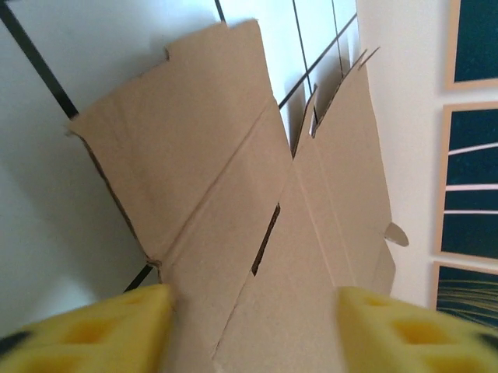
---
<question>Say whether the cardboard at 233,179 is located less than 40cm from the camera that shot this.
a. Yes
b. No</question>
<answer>a</answer>
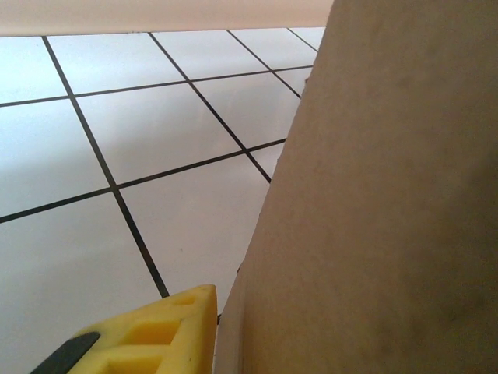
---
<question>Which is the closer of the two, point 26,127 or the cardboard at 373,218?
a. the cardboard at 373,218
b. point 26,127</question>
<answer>a</answer>
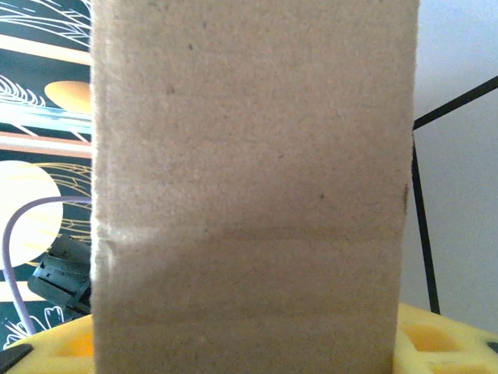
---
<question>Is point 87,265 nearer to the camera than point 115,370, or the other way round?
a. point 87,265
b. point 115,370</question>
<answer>b</answer>
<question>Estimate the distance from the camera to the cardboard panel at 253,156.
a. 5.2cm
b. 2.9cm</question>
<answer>a</answer>
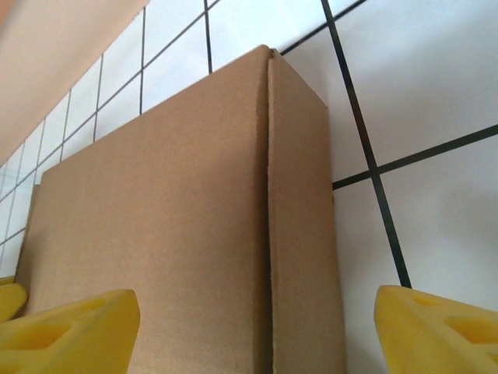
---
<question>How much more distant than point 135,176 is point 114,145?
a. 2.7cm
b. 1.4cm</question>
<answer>a</answer>
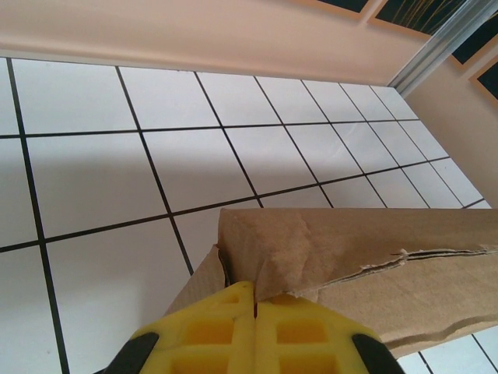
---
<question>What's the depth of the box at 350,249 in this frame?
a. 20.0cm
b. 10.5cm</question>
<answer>b</answer>
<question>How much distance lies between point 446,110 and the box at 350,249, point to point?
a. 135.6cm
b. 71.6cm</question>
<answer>b</answer>
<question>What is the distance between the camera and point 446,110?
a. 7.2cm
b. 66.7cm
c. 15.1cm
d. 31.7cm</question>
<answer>b</answer>
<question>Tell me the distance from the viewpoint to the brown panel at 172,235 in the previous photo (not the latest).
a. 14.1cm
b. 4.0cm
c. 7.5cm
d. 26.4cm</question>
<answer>a</answer>
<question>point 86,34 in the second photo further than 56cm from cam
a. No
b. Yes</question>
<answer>a</answer>
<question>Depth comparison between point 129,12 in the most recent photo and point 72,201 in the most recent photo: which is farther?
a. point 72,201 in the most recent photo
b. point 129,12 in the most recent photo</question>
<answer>b</answer>
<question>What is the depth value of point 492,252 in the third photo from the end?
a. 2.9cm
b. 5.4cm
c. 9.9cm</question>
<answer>c</answer>
